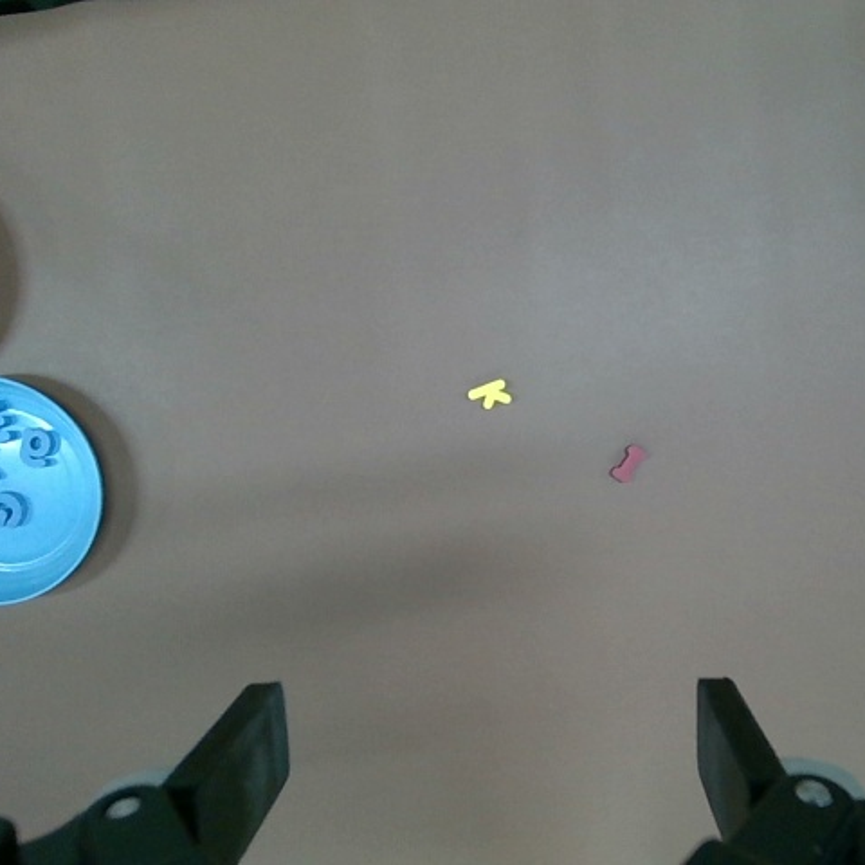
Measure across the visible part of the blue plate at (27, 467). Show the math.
True size ≈ 18.4 cm
Edge pixels: (30, 388), (30, 599)
Apparent size = 599 - 388 = 211 px
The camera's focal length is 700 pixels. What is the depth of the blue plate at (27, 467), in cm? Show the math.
Depth = focal length × true size / apparent size = 700 × 18.4 / 211 = 61.0 cm
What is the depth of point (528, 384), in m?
0.602
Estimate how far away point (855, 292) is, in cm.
59.5
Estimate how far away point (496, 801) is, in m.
0.639
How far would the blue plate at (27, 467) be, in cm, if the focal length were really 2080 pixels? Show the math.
Depth = focal length × true size / apparent size = 2080 × 18.4 / 211 = 181.4 cm
